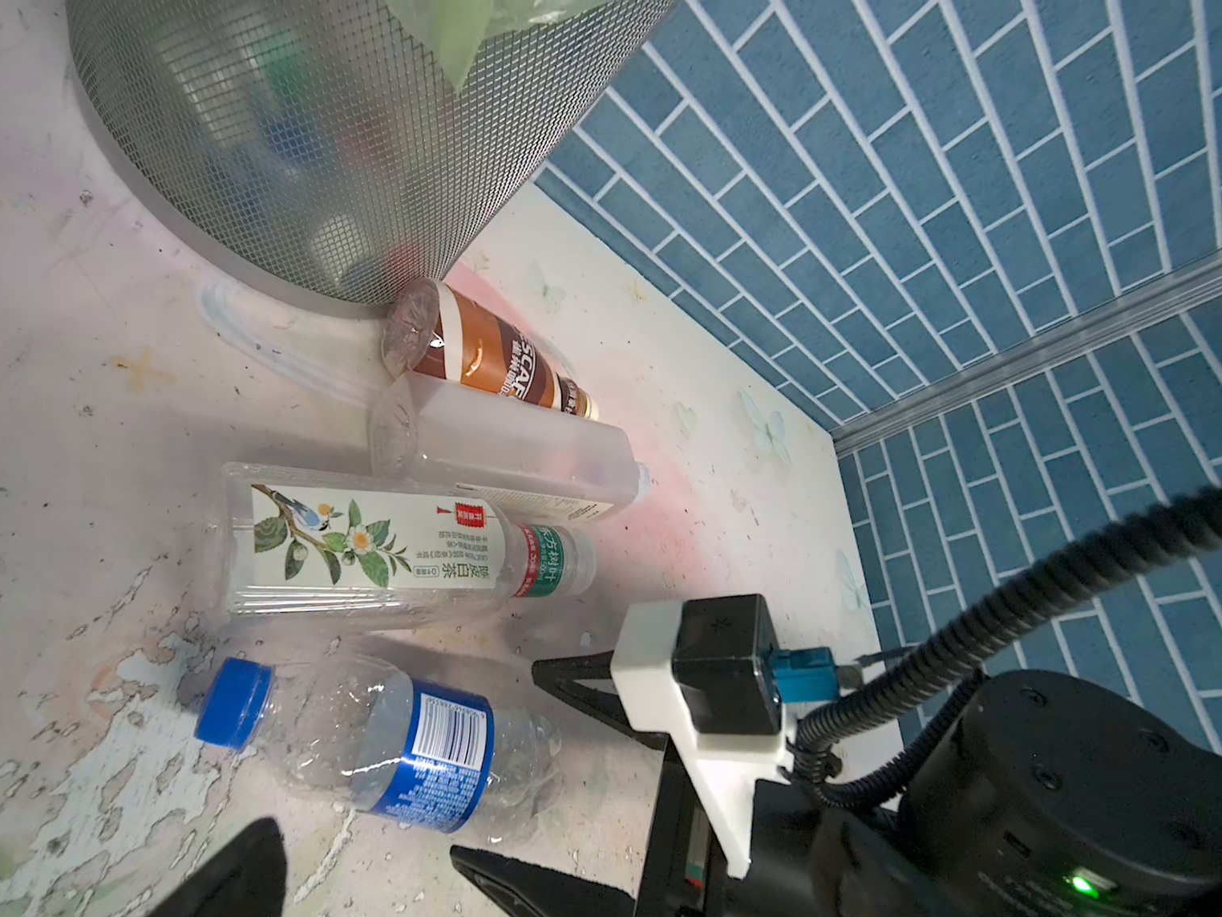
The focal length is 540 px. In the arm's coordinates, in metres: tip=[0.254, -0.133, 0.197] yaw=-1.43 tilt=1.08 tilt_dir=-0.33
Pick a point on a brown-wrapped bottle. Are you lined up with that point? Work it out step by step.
Brown-wrapped bottle: pixel (447, 338)
Going straight down, the gripper lands at: (241, 821)
Gap right in the image ~ 0.039 m
Gap up in the image ~ 0.221 m
Image right, in the arm's axes = (cos(yaw), sin(yaw)) = (cos(-1.43), sin(-1.43)) = (0.140, -0.990)
Image up, in the arm's axes = (-sin(yaw), cos(yaw)) = (0.990, 0.140)
Move = gap right * image right + gap up * image up = 0.039 * (0.140, -0.990) + 0.221 * (0.990, 0.140) = (0.224, -0.008) m
New position = tip + move = (0.254, -0.133) + (0.224, -0.008) = (0.478, -0.141) m
Length of the move = sqrt(0.224**2 + (-0.008)**2) = 0.224 m
Lined up (within 0.02 m)? 0.224 >= 0.02, so no
